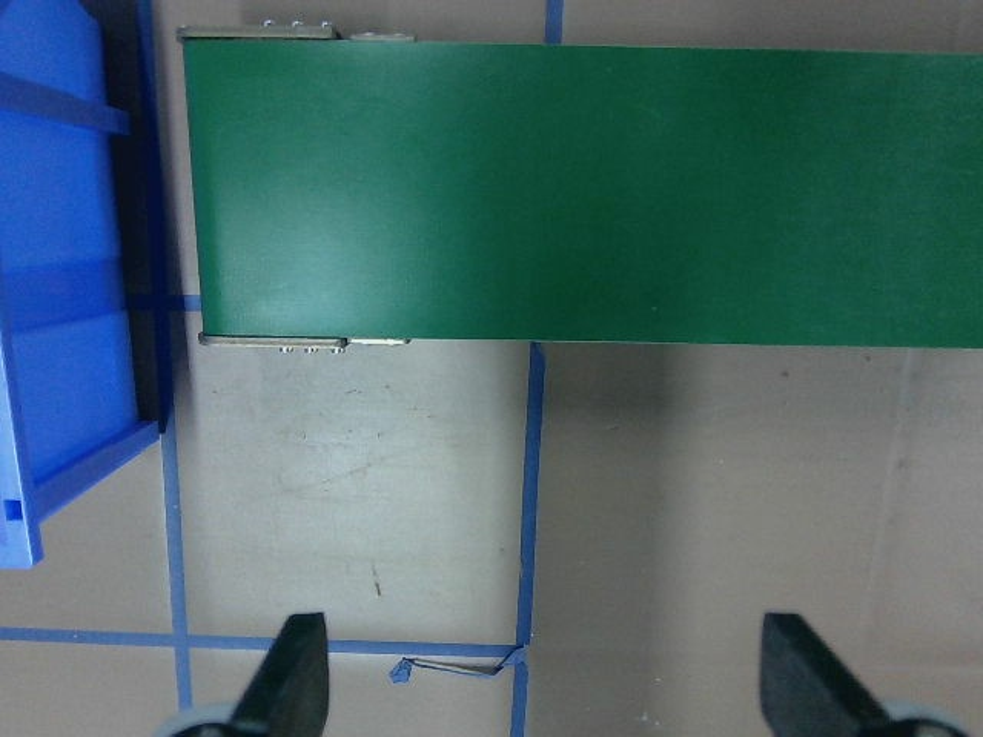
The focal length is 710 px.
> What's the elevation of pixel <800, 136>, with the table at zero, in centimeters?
6.8
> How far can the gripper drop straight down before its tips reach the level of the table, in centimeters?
30.2
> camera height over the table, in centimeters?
44.7
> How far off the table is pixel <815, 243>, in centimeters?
6.9
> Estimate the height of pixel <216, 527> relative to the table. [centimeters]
0.0
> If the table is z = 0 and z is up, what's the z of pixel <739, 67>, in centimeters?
6.8
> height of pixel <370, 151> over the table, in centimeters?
6.8
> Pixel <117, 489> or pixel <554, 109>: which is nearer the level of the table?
pixel <117, 489>
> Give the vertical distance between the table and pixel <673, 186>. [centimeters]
6.8
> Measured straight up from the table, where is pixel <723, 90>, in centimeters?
6.8
